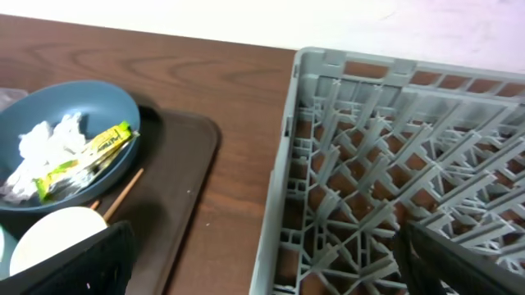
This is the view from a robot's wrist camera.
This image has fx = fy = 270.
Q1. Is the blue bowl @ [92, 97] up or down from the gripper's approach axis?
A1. Down.

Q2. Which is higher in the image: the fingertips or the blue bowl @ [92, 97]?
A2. The blue bowl @ [92, 97].

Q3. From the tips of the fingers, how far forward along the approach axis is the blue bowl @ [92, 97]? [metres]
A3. 0.322 m.

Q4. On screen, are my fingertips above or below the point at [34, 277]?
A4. Above.

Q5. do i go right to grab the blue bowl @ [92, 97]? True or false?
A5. False.

